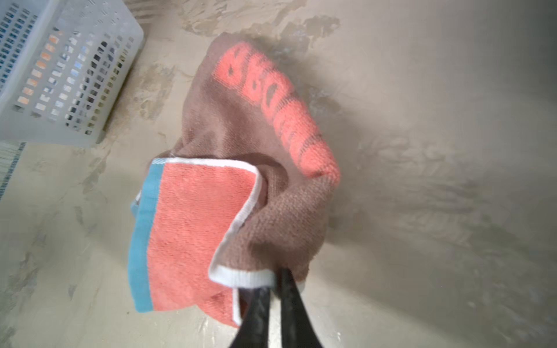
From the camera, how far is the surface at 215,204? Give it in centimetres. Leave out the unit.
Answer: 13.9
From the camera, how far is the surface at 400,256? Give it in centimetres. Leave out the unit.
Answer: 12.7
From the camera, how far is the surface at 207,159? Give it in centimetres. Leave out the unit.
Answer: 15.2
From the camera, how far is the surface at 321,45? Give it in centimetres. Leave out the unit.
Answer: 18.7
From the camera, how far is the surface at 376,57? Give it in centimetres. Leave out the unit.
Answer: 16.3
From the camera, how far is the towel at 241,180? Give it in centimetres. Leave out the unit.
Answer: 13.9
